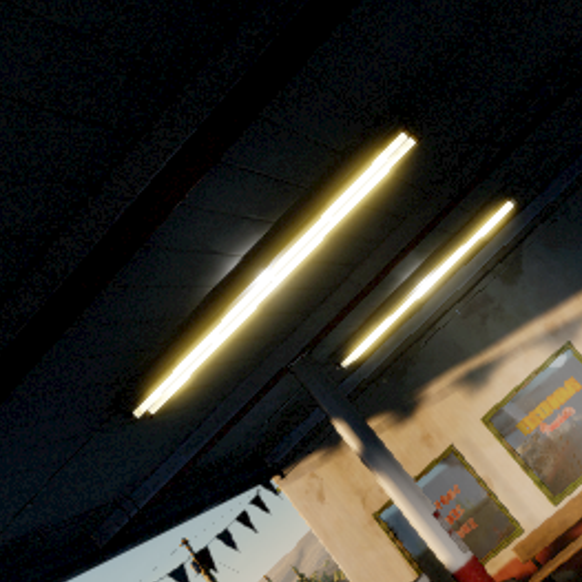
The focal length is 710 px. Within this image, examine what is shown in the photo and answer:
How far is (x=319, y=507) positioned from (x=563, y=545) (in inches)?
148

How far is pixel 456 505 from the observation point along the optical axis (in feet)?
33.8

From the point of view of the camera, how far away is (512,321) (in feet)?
32.3

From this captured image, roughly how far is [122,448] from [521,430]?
577 cm

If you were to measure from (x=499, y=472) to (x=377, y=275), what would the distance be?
4.76m

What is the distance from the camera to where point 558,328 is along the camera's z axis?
9.54 metres

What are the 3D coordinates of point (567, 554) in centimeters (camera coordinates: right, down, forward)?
(366, 348, 896)

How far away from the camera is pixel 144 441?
6913 millimetres

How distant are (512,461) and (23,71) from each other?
890 centimetres

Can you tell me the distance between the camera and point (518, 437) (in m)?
9.86

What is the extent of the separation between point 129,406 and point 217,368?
1.16 metres

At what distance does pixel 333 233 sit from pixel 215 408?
2.68 metres

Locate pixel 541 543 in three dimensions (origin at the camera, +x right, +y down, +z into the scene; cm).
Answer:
(350, 351, 950)

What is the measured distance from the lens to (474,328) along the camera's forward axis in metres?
10.1

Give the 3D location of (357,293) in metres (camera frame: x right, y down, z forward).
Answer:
(0.67, 0.02, 6.80)

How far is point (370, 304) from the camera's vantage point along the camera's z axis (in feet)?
27.1

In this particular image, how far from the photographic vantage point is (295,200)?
4.82 metres

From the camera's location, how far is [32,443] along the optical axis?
17.5ft
